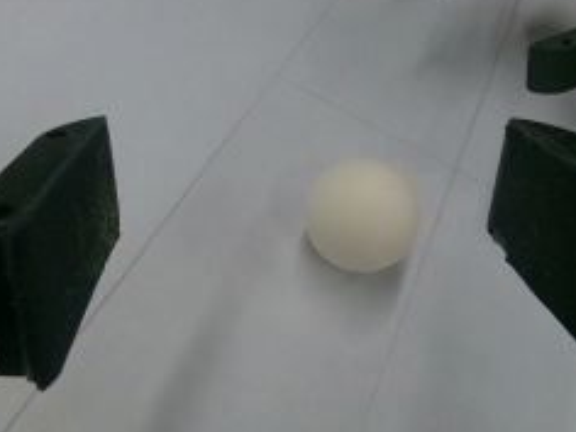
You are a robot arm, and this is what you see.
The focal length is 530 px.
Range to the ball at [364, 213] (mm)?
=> It's about 170 millimetres away.
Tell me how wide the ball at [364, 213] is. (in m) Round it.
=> Probably around 0.04 metres.
